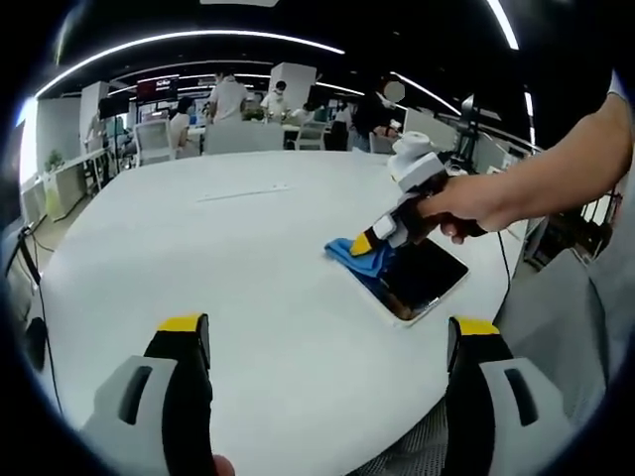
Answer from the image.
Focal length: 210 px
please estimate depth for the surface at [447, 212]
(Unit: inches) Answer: 9.5in
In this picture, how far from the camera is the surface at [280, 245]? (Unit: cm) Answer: 38.4cm
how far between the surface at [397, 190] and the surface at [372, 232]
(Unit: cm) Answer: 54.7cm
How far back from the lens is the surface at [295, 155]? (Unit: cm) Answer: 115.9cm
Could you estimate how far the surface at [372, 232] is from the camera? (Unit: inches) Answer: 11.5in
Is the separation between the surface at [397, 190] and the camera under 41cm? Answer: no
